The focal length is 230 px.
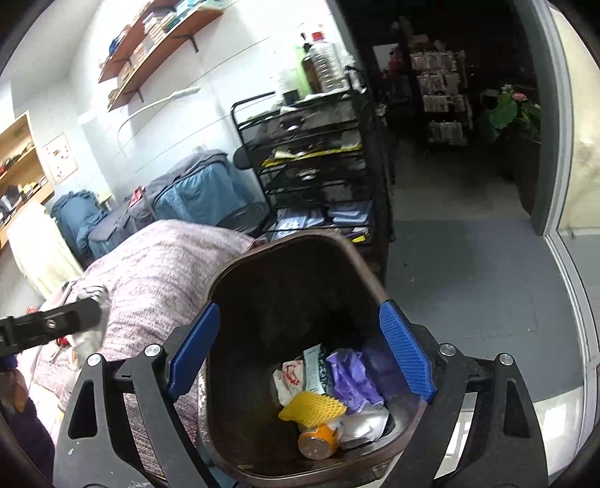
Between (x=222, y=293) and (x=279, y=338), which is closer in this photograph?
(x=222, y=293)

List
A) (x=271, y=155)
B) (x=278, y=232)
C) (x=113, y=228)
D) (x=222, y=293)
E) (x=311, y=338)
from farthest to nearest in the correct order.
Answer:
(x=113, y=228)
(x=278, y=232)
(x=271, y=155)
(x=311, y=338)
(x=222, y=293)

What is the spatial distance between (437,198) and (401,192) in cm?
30.6

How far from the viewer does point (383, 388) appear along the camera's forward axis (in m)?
0.328

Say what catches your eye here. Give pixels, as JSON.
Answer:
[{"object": "yellow foam net", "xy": [313, 407]}]

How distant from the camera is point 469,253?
3.142 feet

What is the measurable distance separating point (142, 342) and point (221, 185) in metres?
0.990

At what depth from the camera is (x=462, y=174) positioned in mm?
1569

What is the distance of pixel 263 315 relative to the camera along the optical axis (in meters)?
0.382

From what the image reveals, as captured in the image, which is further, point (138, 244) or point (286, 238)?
point (138, 244)

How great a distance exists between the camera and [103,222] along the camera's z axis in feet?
4.924

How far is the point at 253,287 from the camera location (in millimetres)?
350

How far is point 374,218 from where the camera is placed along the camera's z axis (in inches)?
25.40

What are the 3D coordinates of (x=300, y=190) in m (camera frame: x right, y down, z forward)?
(-0.003, -0.156, 0.684)

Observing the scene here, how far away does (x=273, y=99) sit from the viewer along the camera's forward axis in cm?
94.3

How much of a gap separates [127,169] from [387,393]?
2605mm

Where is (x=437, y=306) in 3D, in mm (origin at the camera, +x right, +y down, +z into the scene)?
(573, 269, 821)

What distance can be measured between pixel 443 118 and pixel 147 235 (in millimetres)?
2728
